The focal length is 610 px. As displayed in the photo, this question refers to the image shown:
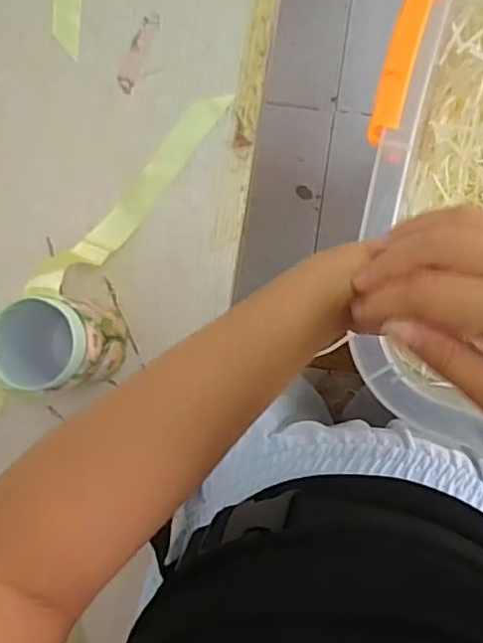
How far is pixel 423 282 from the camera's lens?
22.2cm

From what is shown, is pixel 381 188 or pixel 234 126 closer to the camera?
pixel 381 188

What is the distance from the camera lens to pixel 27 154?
56.3 centimetres

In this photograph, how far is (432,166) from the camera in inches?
18.03

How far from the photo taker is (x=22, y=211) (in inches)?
22.54

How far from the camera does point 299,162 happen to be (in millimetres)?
1246

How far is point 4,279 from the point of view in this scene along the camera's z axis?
1.895ft

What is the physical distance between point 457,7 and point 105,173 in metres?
0.324

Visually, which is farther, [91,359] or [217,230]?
[217,230]

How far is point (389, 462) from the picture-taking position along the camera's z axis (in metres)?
0.368

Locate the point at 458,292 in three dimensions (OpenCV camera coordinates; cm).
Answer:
(7.8, -1.0, 21.2)

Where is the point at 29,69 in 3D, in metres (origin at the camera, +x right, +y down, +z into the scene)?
(-0.184, -0.224, 0.559)

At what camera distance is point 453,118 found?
0.448 m

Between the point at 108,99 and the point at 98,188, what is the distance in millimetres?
78

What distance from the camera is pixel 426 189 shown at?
46.3 cm

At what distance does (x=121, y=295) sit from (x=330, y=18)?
3.157 ft

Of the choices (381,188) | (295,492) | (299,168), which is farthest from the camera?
(299,168)

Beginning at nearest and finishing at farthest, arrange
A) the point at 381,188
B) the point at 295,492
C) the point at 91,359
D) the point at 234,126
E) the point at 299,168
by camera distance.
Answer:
the point at 295,492 < the point at 381,188 < the point at 91,359 < the point at 234,126 < the point at 299,168

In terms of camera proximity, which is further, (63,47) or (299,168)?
(299,168)

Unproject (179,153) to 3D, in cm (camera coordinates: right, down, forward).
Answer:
(-5.2, -14.6, 53.8)

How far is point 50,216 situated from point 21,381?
0.150 metres

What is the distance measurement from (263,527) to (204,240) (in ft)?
0.901

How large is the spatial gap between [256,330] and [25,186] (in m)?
0.378
